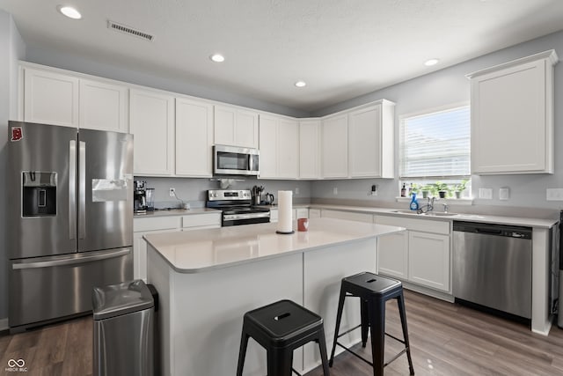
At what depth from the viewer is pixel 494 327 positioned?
2416 millimetres

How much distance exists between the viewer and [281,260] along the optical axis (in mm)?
1683

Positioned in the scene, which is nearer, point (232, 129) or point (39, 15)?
point (39, 15)

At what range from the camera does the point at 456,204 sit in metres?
3.34

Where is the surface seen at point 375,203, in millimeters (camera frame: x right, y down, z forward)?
(1508, 255, 4301)

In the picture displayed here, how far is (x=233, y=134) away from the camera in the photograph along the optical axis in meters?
4.14

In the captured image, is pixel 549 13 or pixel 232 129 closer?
pixel 549 13

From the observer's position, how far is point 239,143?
13.8 ft

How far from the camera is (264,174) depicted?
4543mm

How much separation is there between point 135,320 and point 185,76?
332 centimetres

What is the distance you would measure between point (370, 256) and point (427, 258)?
1279mm

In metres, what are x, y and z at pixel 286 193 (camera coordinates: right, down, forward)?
(0.04, 0.04, 1.94)

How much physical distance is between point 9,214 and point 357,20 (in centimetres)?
352

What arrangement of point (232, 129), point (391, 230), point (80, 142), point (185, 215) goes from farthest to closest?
point (232, 129)
point (185, 215)
point (80, 142)
point (391, 230)

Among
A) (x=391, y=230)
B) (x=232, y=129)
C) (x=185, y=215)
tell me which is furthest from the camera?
(x=232, y=129)

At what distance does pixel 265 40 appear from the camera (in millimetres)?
2820

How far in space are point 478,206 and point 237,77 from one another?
351 cm

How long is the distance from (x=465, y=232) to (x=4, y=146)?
4.50 metres

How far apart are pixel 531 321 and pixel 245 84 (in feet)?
14.0

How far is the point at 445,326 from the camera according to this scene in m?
2.43

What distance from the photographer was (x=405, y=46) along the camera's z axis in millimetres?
2916

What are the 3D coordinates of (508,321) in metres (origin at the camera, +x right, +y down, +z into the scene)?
(2.12, 1.25, 2.50)
